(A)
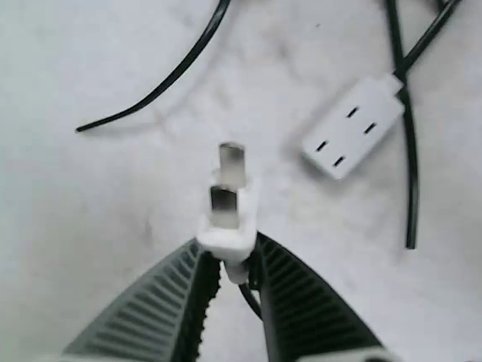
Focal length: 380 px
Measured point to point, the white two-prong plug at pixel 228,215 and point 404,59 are 123 millimetres apart.
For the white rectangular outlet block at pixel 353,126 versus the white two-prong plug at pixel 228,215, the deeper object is the white rectangular outlet block.
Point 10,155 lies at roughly 222 millimetres from the camera.
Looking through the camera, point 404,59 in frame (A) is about 181 millimetres away.
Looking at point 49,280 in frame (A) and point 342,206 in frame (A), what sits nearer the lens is point 342,206 in frame (A).
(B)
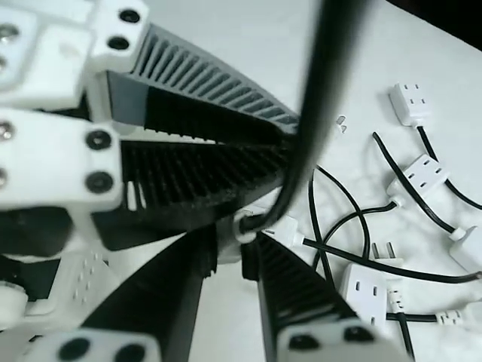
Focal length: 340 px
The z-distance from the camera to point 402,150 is 345 millimetres.
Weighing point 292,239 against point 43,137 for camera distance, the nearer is point 43,137.
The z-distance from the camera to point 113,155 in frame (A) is 216 millimetres.
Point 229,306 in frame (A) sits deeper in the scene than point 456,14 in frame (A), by 66 millimetres.
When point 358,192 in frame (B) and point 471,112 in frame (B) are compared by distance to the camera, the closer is point 358,192 in frame (B).
